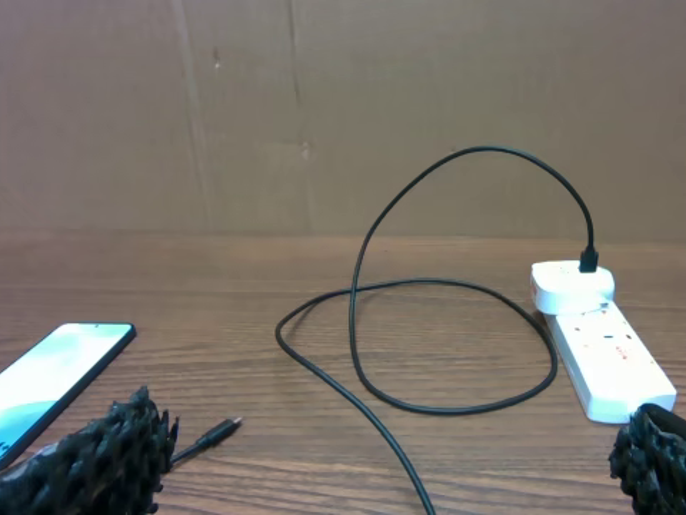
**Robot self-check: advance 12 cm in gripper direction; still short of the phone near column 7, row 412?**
yes

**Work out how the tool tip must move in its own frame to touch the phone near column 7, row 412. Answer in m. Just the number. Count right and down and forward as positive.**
[-0.292, 0.173, 0.184]

